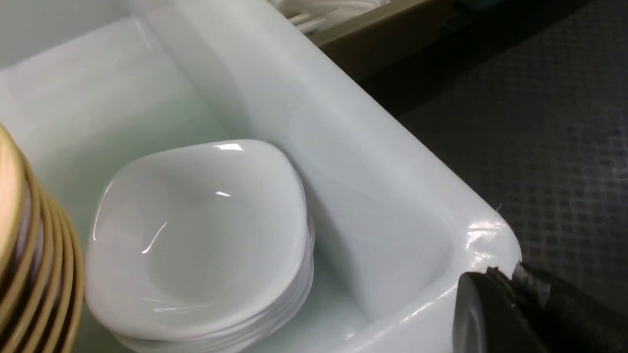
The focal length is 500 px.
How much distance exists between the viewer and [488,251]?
0.621 ft

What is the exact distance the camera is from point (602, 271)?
333 mm

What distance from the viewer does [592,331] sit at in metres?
0.087

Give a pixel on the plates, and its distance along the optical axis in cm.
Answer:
(198,238), 32.1 cm

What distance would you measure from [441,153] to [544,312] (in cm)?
31.6

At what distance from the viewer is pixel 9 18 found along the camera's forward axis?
49.8 cm

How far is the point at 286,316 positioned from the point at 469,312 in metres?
0.202

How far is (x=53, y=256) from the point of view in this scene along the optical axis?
10.10 inches

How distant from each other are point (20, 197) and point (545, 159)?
354mm

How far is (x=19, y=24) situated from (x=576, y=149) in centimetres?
52.8

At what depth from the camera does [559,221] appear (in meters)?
0.358

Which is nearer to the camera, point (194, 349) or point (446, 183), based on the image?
point (446, 183)

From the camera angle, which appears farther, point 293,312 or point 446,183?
point 293,312

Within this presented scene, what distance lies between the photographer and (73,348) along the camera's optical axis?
32.6cm

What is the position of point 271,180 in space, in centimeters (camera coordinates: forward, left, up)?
(31.3, 2.7, -0.3)

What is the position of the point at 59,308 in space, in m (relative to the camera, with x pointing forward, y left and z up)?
(0.247, 0.125, -0.065)

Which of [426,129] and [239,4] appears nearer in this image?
[239,4]

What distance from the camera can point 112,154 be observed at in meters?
0.434
